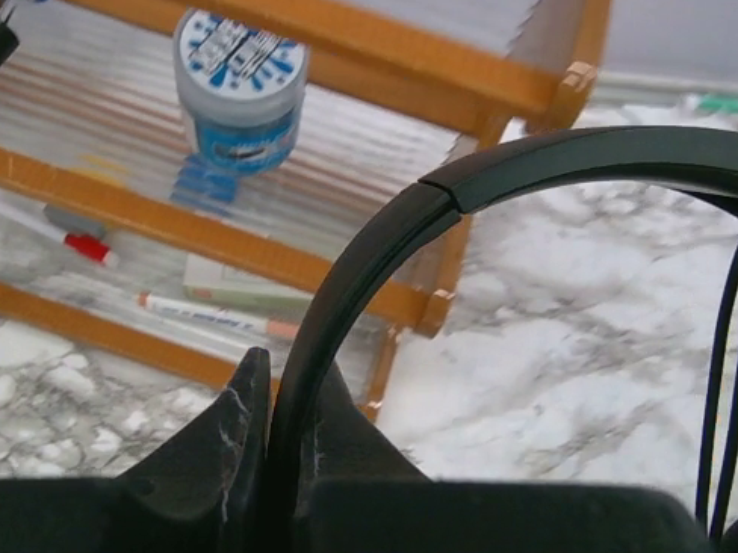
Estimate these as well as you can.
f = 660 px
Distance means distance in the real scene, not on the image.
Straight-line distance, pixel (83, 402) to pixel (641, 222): 18.7 inches.
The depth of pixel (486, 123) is 14.1 inches.
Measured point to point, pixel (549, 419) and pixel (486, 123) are 9.9 inches apart.
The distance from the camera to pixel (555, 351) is 20.7 inches.
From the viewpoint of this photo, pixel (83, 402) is 17.5 inches away.
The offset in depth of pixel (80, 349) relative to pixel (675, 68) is -7.2 inches.
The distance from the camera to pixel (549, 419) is 19.9 inches.
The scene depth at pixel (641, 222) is 22.9 inches.
